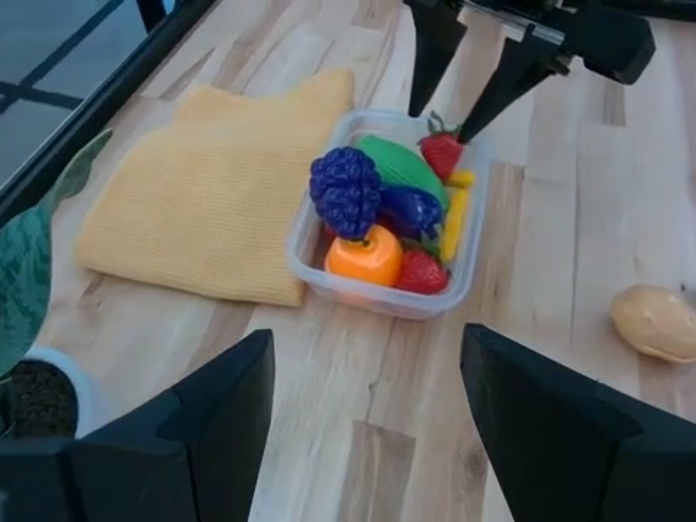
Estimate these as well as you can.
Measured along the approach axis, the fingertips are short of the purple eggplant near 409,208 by 23cm.
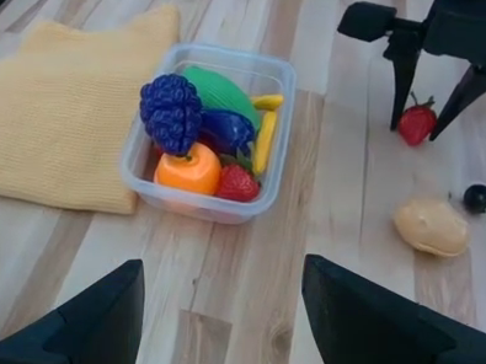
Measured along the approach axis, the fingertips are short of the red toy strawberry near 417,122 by 28cm.
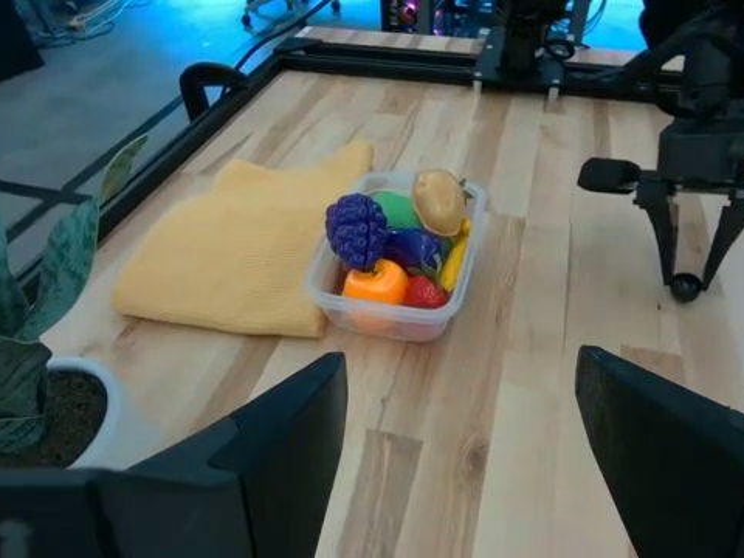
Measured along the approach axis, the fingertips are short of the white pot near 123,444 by 14cm.
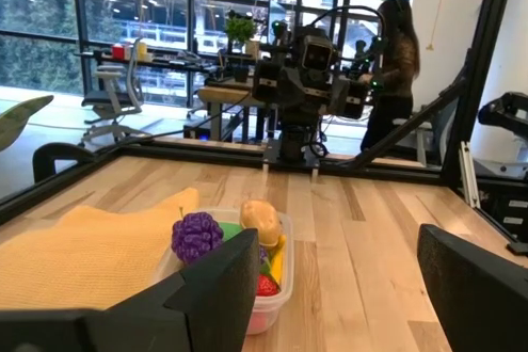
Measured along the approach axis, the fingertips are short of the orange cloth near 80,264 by 19cm.
